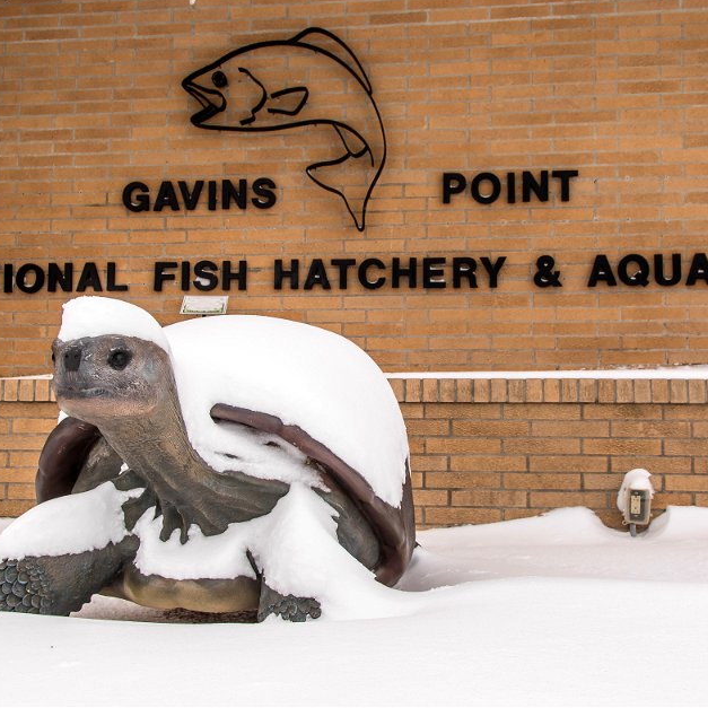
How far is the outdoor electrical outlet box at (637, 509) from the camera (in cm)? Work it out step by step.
Edge pixels: (640, 489), (638, 525)
Physical span ≈ 16.3 cm
Apparent span = √((640 − 638)² + (525 − 489)²) = 36 px
Focal length ≈ 870 px
Depth = focal length × physical span ÷ apparent span = 870 × 16.3 ÷ 36 = 393.9 cm
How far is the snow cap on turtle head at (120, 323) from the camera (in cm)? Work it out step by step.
Edge pixels: (58, 332), (169, 345)
Physical span ≈ 21.1 cm
Apparent span = √((169 − 58)² + (345 − 332)²) = 112 px
Depth = focal length × physical span ÷ apparent span = 870 × 21.1 ÷ 112 = 163.9 cm
